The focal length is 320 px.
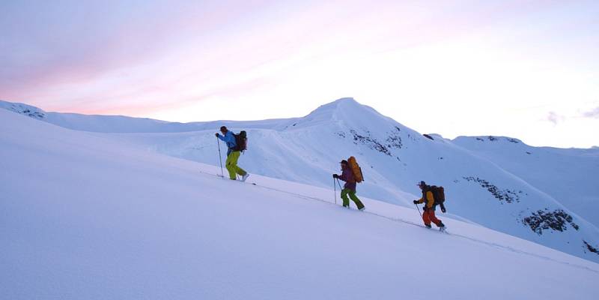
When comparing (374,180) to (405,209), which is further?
(374,180)

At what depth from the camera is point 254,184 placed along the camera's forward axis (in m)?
11.1

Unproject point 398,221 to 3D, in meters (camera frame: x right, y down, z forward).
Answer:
(3.05, 2.19, 9.77)

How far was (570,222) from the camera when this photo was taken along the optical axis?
67688mm

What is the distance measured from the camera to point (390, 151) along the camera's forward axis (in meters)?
76.1

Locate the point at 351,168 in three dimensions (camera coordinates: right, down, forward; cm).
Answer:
(168, 59, 1030)

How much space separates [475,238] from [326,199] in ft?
16.8

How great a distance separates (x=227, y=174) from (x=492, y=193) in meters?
76.9

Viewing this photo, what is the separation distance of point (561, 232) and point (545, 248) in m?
68.3

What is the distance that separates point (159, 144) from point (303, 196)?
21.9 m

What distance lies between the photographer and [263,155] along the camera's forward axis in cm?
3219

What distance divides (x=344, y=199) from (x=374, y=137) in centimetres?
6902

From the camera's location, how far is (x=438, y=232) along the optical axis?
31.4 feet

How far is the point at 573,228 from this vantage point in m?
66.5

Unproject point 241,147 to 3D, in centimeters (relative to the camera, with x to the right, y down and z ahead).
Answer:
(-199, -9, 1093)

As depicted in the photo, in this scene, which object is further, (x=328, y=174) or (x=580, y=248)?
(x=580, y=248)

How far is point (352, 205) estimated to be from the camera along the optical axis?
14.2m

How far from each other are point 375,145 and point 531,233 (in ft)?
117

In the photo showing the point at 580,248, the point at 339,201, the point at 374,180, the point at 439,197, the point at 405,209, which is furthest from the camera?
the point at 580,248

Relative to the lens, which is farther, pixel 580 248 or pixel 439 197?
pixel 580 248

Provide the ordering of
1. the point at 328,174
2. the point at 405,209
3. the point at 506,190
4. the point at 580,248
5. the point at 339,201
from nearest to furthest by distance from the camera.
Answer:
the point at 339,201 → the point at 405,209 → the point at 328,174 → the point at 580,248 → the point at 506,190

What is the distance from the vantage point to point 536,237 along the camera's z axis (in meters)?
62.9

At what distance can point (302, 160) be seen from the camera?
36875 millimetres
